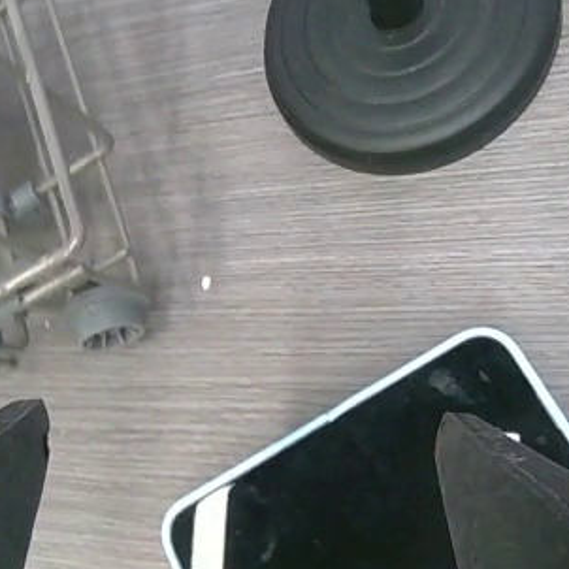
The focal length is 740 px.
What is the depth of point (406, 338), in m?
0.27
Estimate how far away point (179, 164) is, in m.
0.32
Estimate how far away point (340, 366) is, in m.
0.28
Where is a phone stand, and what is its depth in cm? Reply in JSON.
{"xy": [411, 40], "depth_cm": 26.8}
